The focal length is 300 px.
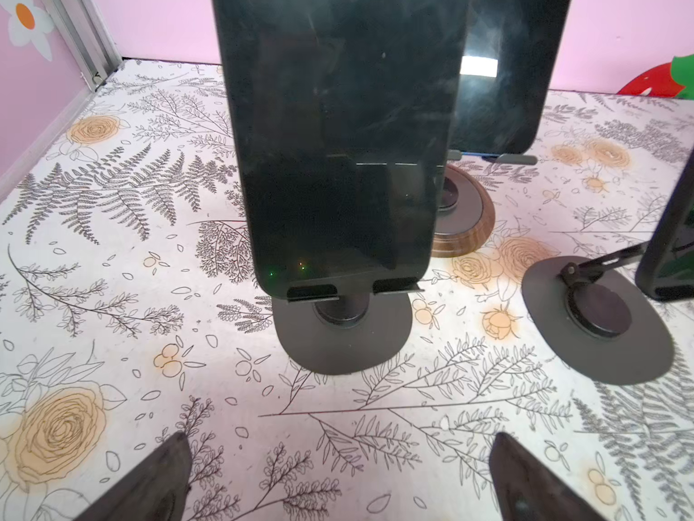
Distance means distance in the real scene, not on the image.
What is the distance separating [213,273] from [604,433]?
0.758 feet

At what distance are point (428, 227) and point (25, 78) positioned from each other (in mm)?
421

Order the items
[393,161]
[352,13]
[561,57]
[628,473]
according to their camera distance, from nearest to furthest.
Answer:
[352,13] → [393,161] → [628,473] → [561,57]

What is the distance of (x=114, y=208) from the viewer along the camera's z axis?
8.64 inches

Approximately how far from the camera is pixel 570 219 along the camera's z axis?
0.785 feet

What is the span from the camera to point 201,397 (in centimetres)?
15.1

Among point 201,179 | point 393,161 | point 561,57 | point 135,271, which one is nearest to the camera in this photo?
point 393,161

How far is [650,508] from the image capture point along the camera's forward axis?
0.135 m

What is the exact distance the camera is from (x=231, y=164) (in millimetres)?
254

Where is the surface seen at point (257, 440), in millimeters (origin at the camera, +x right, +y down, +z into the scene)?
(-43, 80, 142)

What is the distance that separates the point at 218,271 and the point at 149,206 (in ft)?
0.265

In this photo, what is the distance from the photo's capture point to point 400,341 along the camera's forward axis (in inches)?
6.83

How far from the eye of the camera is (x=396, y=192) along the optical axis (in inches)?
4.44

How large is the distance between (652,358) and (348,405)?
0.178m

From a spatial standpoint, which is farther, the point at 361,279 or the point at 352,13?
the point at 361,279

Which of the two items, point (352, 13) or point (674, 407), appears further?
point (674, 407)

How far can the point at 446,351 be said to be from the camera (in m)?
0.172

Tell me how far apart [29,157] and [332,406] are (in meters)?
0.377

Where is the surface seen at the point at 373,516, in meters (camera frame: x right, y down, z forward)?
(0.012, 0.103, 0.128)

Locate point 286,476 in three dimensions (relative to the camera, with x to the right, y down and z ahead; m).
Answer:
(-0.027, 0.091, 0.134)

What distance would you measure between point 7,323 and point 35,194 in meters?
0.104

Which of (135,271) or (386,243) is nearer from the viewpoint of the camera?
(386,243)

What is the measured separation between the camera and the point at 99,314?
0.173 metres
